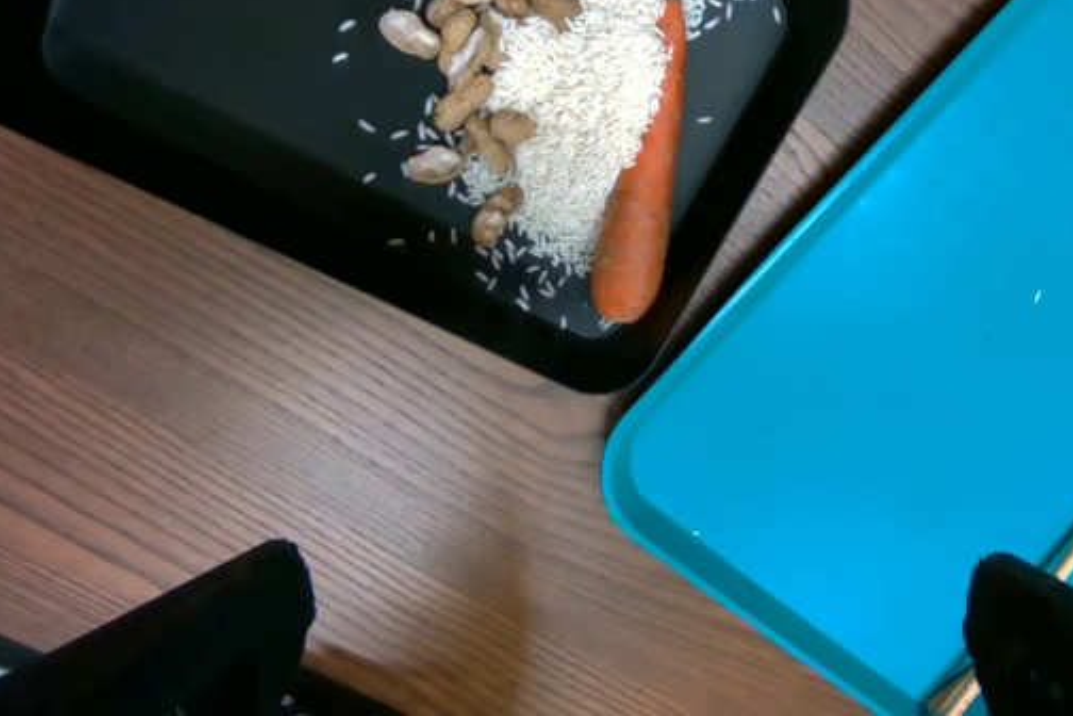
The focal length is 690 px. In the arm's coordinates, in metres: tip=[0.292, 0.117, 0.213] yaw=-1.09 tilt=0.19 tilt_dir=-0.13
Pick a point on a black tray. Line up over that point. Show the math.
Black tray: pixel (239, 139)
Going straight down, the gripper lands at: (585, 269)
Error right in the image ≈ -0.136 m
Error up in the image ≈ 0.052 m
Image right, in the arm's axes = (cos(yaw), sin(yaw)) = (cos(-1.09), sin(-1.09)) = (0.462, -0.887)
Image up, in the arm's axes = (-sin(yaw), cos(yaw)) = (0.887, 0.462)
Move = error right × image right + error up × image up = -0.136 × (0.462, -0.887) + 0.052 × (0.887, 0.462) = (-0.017, 0.145) m
Target = tip + move = (0.292, 0.117) + (-0.017, 0.145) = (0.275, 0.262) m
Distance to move = √((-0.017)² + 0.145²) = 0.146 m
Lined up to begin with (within 0.02 m)? 0.146 ≥ 0.02, so no
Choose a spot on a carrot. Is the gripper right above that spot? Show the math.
Carrot: pixel (635, 226)
Going straight down, the gripper lands at: (585, 269)
Error right in the image ≈ 0.019 m
Error up in the image ≈ 0.019 m
Image right, in the arm's axes = (cos(yaw), sin(yaw)) = (cos(-1.09), sin(-1.09)) = (0.462, -0.887)
Image up, in the arm's axes = (-sin(yaw), cos(yaw)) = (0.887, 0.462)
Move = error right × image right + error up × image up = 0.019 × (0.462, -0.887) + 0.019 × (0.887, 0.462) = (0.026, -0.008) m
Target = tip + move = (0.292, 0.117) + (0.026, -0.008) = (0.318, 0.109) m
Distance to move = √(0.026² + (-0.008)²) = 0.027 m
Lined up (within 0.02 m)? 0.027 ≥ 0.02, so no
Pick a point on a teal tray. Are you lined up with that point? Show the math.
Teal tray: pixel (1048, 271)
Going straight down, the gripper lands at: (585, 269)
Error right in the image ≈ 0.217 m
Error up in the image ≈ -0.005 m
Image right, in the arm's axes = (cos(yaw), sin(yaw)) = (cos(-1.09), sin(-1.09)) = (0.462, -0.887)
Image up, in the arm's axes = (-sin(yaw), cos(yaw)) = (0.887, 0.462)
Move = error right × image right + error up × image up = 0.217 × (0.462, -0.887) + (-0.005) × (0.887, 0.462) = (0.096, -0.195) m
Target = tip + move = (0.292, 0.117) + (0.096, -0.195) = (0.388, -0.078) m
Distance to move = √(0.096² + (-0.195)²) = 0.217 m
Lined up (within 0.02 m)? 0.217 ≥ 0.02, so no
